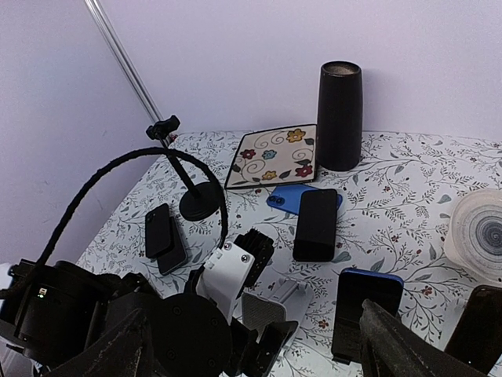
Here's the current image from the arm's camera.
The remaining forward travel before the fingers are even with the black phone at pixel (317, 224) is 32.4 centimetres.
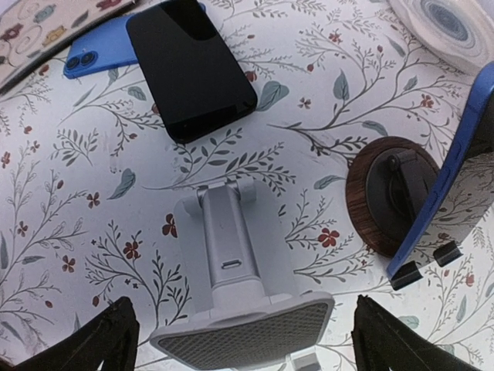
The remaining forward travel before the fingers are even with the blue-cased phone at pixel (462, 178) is 0.9 centimetres.
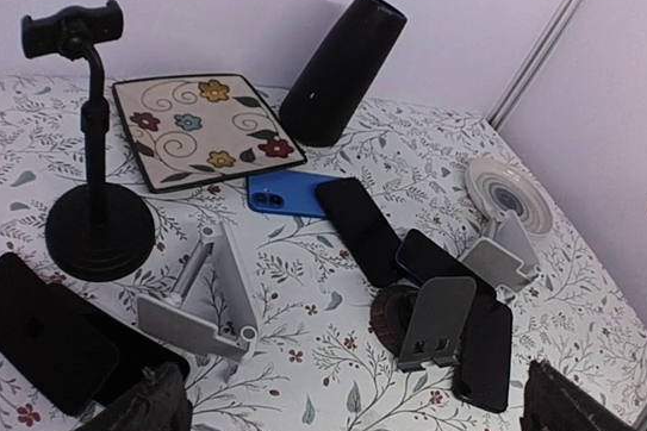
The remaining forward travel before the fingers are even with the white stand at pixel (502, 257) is 33.0 centimetres.
